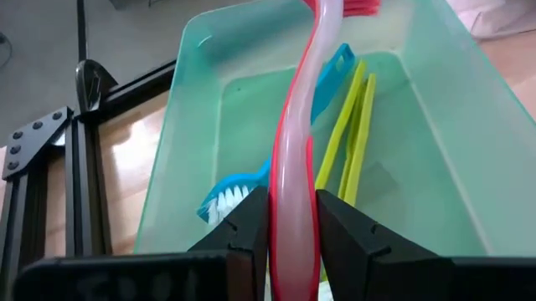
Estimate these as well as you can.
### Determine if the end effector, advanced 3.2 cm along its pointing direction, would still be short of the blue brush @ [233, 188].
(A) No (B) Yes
(B)

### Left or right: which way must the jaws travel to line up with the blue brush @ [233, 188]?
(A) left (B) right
(A)

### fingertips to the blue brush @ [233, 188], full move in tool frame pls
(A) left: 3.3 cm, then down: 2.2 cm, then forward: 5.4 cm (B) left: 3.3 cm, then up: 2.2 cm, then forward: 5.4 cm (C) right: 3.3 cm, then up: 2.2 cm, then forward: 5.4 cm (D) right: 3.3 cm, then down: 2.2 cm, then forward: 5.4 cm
(A)

